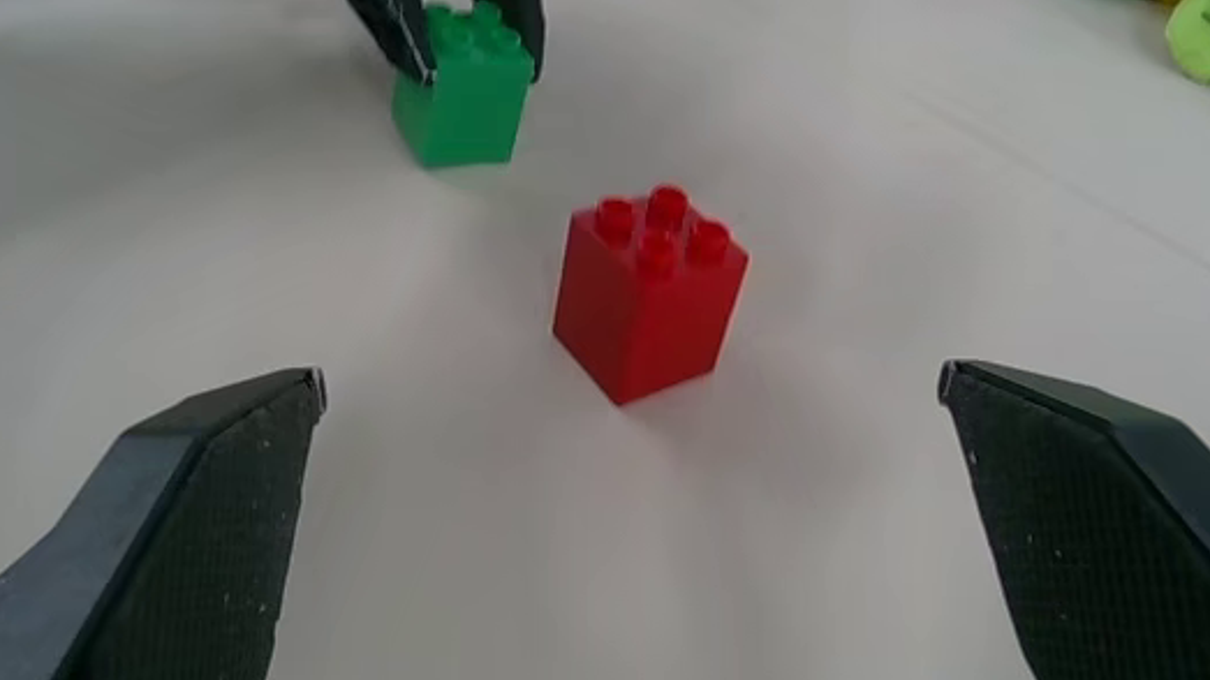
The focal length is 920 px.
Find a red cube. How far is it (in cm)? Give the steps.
Position in the image: (651, 271)
Endpoints: (633, 399), (668, 187)
Apparent span = √((668 - 633)² + (399 - 187)²) = 215 px
True span ≈ 5.5 cm
Depth = focal length · true span / apparent span = 920 · 5.5 / 215 = 23.5 cm
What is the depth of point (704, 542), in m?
0.204
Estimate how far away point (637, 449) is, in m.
0.225
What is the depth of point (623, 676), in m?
0.175
